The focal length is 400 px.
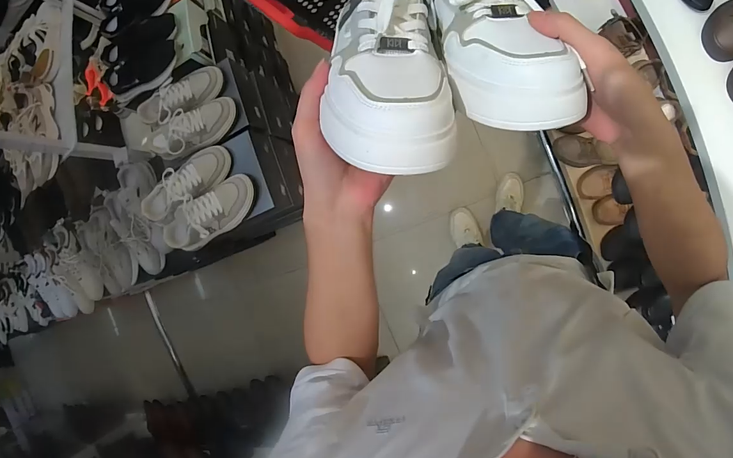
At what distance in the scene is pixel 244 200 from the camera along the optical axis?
0.915 meters

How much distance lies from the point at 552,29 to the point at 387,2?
4.94 inches

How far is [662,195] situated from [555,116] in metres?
0.129

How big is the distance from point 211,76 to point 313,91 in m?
0.746

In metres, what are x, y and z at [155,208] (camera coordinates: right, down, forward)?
(-0.518, -0.030, 0.866)

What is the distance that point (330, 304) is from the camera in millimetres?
376

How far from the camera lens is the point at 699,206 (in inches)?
9.56

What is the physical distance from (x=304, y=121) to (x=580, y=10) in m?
0.877

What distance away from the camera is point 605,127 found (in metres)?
0.249

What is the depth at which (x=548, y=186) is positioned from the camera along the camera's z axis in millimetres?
1317

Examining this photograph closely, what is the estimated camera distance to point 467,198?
4.617 ft

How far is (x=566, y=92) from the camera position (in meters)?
0.217

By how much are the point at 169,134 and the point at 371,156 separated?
0.823m

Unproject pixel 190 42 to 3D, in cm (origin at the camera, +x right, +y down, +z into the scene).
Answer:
(-47.3, -45.4, 86.5)

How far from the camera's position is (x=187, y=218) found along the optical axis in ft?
2.838

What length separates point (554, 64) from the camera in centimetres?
21.0

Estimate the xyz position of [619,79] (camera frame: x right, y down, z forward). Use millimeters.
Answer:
(168, -96, 210)
